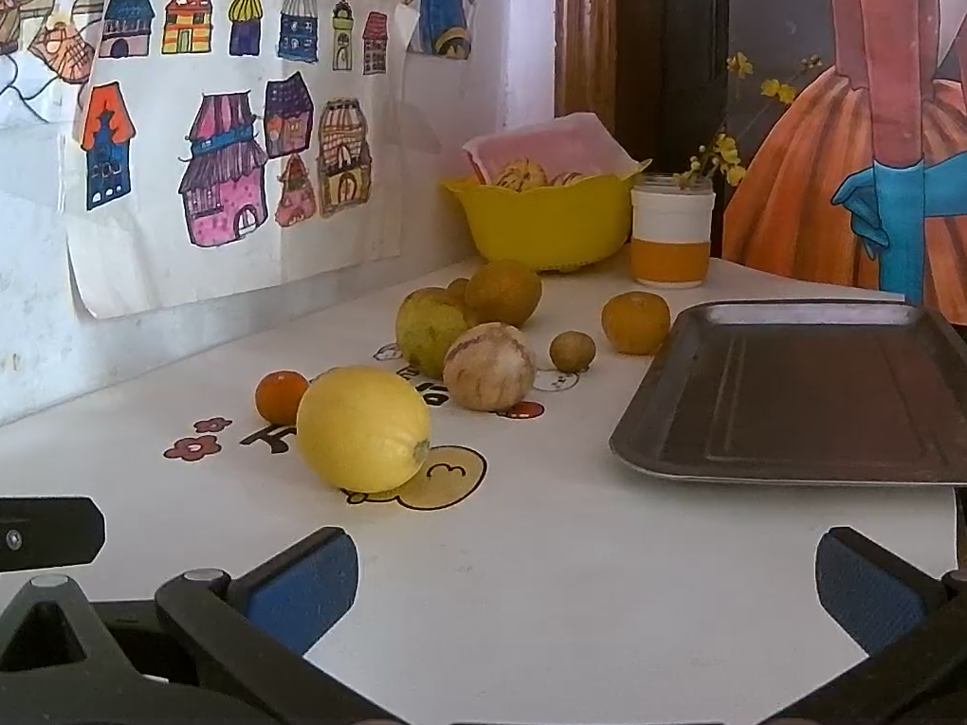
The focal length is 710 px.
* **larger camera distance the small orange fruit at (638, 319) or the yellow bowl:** The yellow bowl.
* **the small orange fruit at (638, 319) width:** 0.048 metres.
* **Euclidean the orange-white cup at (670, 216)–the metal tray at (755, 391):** 0.298 metres.
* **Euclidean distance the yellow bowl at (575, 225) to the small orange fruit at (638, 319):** 0.236 metres.
